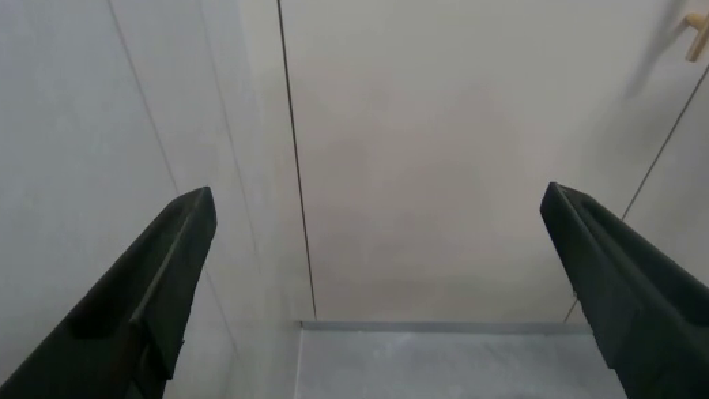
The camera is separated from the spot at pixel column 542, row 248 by 595 mm.
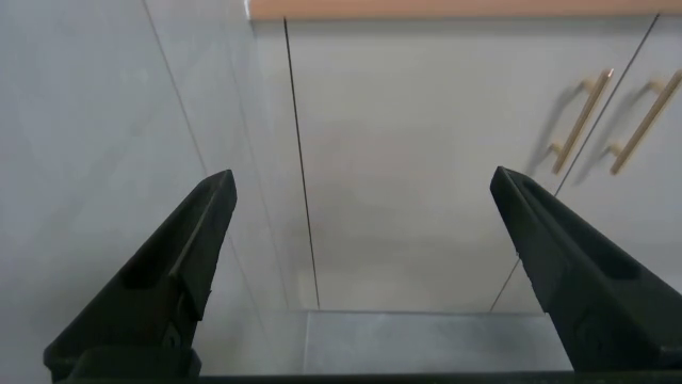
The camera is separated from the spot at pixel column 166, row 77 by 208 mm.
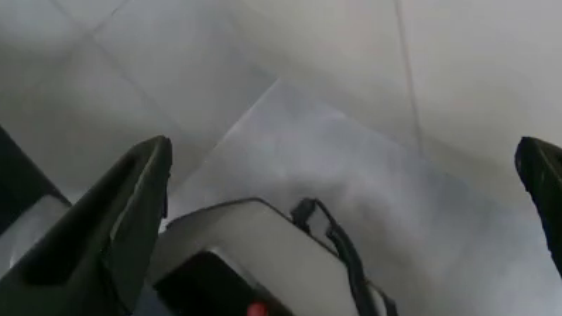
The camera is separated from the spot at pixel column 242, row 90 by 1043 mm.
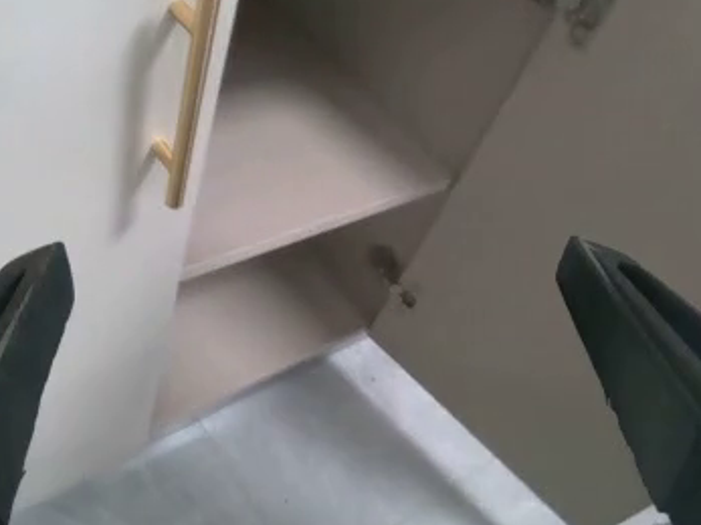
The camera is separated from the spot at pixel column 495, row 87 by 709 mm.
